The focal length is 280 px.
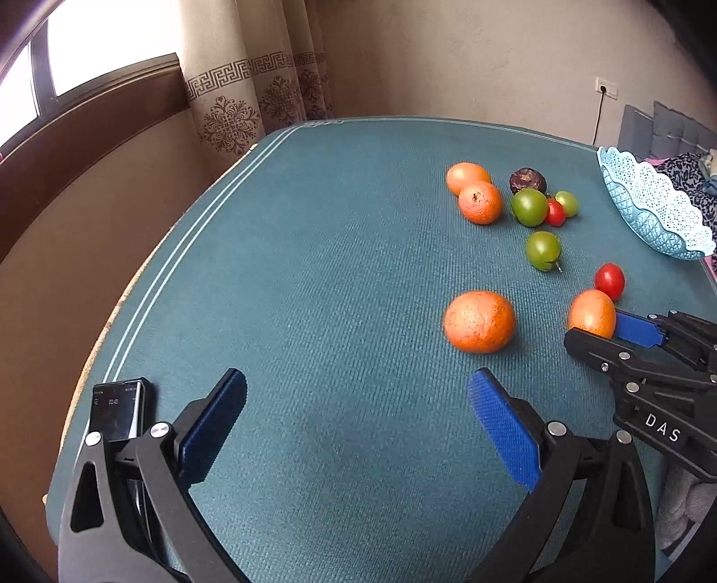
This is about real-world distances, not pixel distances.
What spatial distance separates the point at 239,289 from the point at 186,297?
2.07 inches

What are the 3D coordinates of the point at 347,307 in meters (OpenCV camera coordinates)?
(-0.005, 0.009, 0.178)

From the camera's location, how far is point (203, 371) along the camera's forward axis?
0.515 ft

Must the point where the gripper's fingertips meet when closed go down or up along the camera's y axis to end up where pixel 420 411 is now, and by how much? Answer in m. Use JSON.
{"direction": "down", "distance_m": 0.027}

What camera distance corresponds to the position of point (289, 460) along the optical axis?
122 mm

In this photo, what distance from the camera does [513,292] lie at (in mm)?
171

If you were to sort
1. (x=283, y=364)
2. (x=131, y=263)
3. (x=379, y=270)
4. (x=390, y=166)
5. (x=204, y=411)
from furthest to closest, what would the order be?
(x=131, y=263)
(x=390, y=166)
(x=379, y=270)
(x=283, y=364)
(x=204, y=411)

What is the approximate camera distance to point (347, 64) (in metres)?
1.001

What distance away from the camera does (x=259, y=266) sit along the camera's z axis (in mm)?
211

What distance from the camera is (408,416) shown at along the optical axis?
0.131 metres

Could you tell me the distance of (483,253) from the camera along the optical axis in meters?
0.197

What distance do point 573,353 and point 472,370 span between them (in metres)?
0.071

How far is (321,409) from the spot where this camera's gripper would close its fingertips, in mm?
33

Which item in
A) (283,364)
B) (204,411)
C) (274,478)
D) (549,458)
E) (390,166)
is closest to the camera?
(549,458)

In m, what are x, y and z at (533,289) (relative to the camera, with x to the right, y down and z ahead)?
(0.129, -0.004, 0.171)

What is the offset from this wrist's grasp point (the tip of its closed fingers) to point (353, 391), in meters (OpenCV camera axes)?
(-0.001, 0.018, 0.013)

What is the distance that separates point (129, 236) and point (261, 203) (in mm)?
302

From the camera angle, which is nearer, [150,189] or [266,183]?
[266,183]

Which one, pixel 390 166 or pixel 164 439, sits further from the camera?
pixel 390 166

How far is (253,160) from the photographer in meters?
0.352

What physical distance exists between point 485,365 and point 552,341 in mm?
54

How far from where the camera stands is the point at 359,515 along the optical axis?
0.102 m

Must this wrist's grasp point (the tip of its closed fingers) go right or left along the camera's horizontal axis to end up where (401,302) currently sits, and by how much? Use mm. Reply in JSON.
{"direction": "right", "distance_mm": 30}

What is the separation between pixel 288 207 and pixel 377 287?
13.6 cm

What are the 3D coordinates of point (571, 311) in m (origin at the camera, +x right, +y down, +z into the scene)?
(0.142, 0.012, 0.140)

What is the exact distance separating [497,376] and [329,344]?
0.101m
